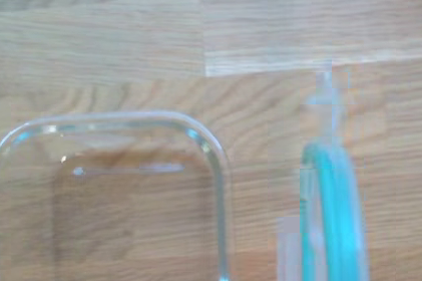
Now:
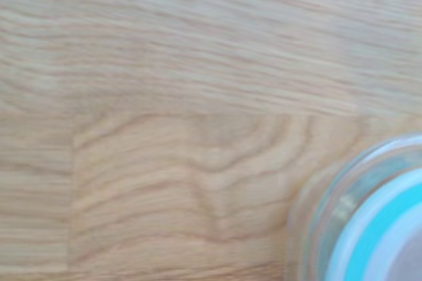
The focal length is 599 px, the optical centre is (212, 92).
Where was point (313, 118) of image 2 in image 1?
[95, 88]
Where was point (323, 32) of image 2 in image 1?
[96, 38]
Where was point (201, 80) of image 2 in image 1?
[30, 74]
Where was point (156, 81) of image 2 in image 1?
[6, 77]
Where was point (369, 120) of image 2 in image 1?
[129, 86]
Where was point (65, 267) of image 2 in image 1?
out of view
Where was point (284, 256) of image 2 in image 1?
[83, 167]
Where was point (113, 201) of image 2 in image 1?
out of view
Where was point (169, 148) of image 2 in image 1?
[15, 112]
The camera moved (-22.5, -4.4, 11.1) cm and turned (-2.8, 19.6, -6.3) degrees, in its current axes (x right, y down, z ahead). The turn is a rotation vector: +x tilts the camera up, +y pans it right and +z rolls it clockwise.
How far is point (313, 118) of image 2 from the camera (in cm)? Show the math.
Match in image 1: (95, 88)
Lens distortion: small
Corrected for the turn = (95, 88) rotated by (2.8, -19.6, 6.3) degrees = (-140, 29)
Disparity in x = -140 - 313 = -453 px
Pixels from centre = -140 - 212 = -352 px
Depth = (focal length × move right - pixels from centre × move ahead) / disparity = (599 × (-22.5) - (-352) × 11.1) / (-453) = (-13477.5 - (-3907.2)) / (-453) = -9570.3 / (-453) = 21.1 cm
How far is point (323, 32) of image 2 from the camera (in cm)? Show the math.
Match in image 1: (96, 38)
Lens distortion: small
Corrected for the turn = (96, 38) rotated by (2.8, -19.6, 6.3) degrees = (-133, -28)
Disparity in x = -133 - 323 = -456 px
Pixels from centre = -133 - 212 = -345 px
Depth = (focal length × move right - pixels from centre × move ahead) / disparity = (599 × (-22.5) - (-345) × 11.1) / (-456) = (-13477.5 - (-3829.5)) / (-456) = -9648 / (-456) = 21.2 cm
